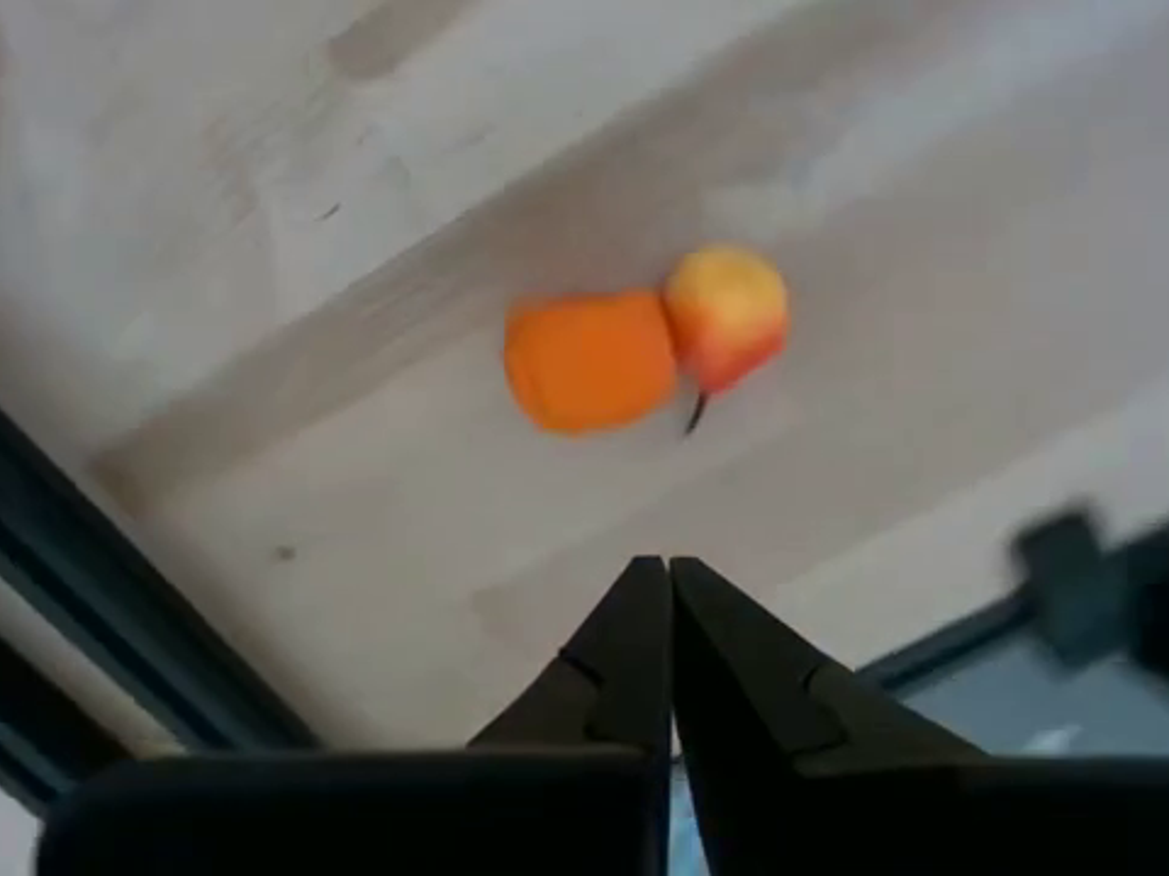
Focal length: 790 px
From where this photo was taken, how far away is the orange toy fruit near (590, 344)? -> Maybe 7.6 in.
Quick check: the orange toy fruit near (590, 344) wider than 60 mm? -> No
